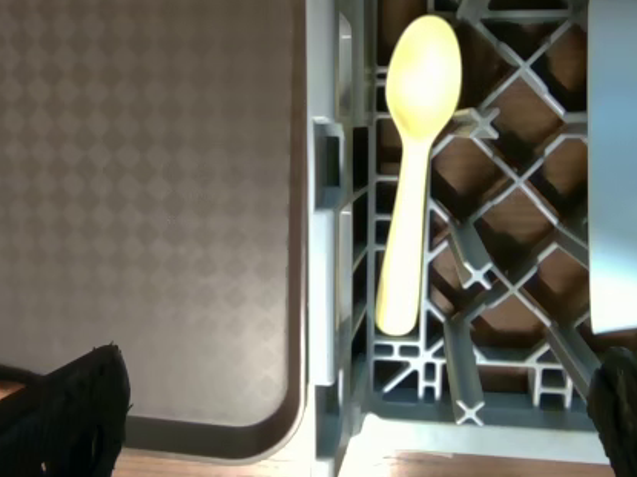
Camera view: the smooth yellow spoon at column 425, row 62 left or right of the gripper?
right
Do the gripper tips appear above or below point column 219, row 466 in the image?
above
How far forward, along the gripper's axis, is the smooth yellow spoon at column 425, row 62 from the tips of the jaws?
0.147 metres
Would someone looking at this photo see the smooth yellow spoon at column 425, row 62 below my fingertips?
no
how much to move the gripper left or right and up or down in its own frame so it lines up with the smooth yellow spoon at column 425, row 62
0.029 metres to the right, 0.040 metres up
